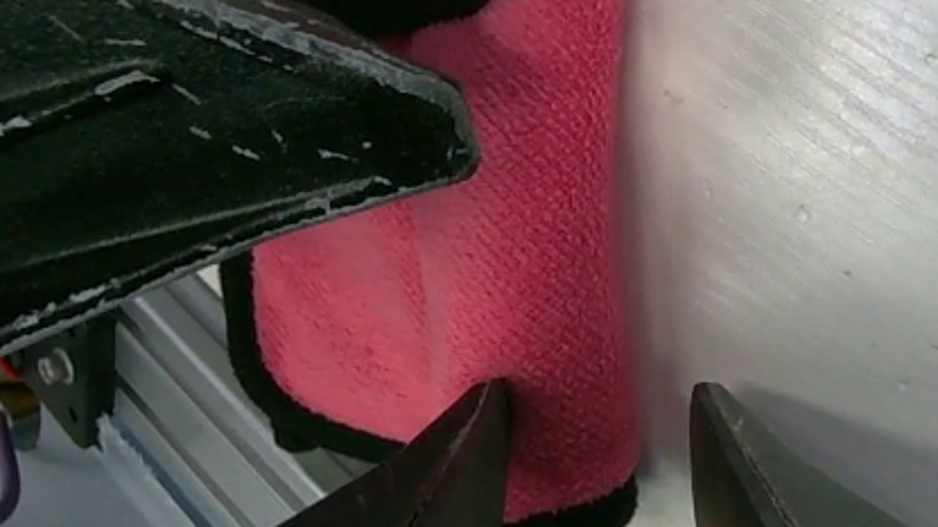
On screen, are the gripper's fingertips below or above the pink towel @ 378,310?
Below.
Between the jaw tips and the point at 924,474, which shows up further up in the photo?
The jaw tips.
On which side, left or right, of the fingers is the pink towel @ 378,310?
Left.
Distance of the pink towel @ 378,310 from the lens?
About 179 mm.
